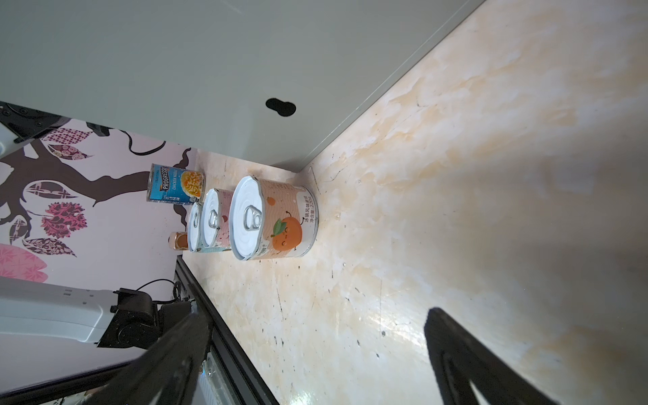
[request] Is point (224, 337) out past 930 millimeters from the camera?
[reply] No.
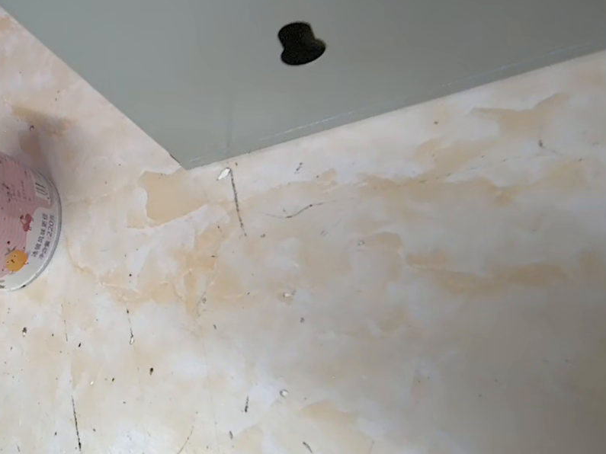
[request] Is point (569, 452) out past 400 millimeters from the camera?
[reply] No.
